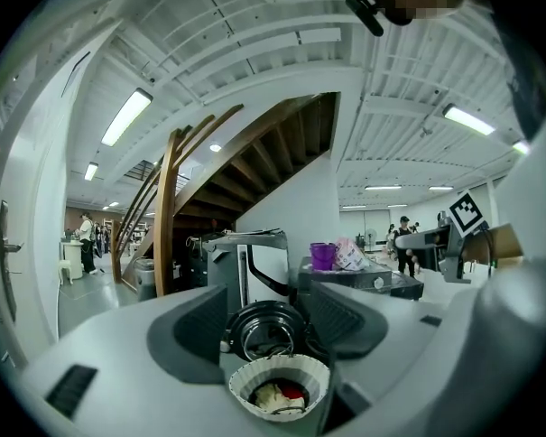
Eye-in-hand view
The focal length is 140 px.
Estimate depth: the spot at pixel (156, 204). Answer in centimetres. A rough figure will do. About 121 centimetres
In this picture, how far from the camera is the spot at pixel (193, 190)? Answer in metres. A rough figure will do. About 1.25 metres
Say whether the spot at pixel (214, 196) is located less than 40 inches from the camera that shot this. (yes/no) No
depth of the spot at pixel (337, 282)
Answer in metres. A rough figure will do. About 0.72 metres
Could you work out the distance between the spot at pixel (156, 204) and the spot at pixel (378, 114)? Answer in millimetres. About 3010 millimetres
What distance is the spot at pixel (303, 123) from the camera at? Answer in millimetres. About 1438 millimetres
